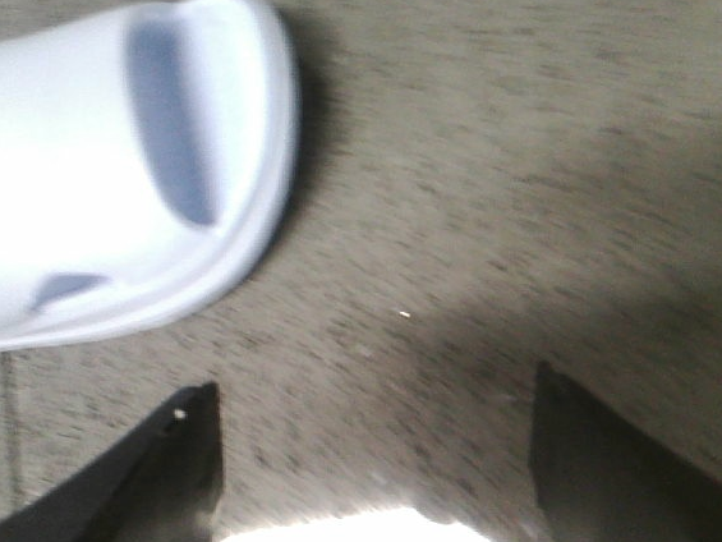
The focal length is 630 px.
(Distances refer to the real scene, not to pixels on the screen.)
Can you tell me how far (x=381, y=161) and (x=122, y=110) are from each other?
0.285 ft

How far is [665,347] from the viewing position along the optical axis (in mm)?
183

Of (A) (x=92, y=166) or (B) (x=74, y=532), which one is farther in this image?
(A) (x=92, y=166)

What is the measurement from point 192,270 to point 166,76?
0.222ft

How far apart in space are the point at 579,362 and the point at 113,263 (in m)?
0.15

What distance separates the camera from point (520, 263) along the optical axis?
0.655ft

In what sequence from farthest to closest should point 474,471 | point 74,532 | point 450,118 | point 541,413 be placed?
1. point 450,118
2. point 474,471
3. point 541,413
4. point 74,532

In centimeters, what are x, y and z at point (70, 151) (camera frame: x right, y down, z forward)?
(-9.2, -3.8, 20.0)

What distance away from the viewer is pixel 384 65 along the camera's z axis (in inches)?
8.98

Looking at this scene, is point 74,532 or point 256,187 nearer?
point 74,532

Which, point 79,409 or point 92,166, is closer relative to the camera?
point 92,166

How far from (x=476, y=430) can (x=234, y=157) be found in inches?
4.61

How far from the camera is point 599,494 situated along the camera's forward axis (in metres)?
0.09

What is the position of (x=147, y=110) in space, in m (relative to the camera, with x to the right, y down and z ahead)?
(-0.069, -0.052, 0.204)

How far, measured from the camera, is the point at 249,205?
0.20 m

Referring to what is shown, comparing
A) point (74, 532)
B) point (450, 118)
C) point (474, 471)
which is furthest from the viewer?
point (450, 118)

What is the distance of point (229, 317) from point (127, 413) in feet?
0.17

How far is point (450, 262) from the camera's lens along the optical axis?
20.6 centimetres

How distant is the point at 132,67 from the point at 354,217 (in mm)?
88

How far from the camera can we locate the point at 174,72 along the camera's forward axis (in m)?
0.22

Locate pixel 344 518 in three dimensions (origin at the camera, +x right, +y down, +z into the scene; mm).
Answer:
(-5, 77, 200)

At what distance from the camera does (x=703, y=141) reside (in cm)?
19.1

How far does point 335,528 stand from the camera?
0.658ft
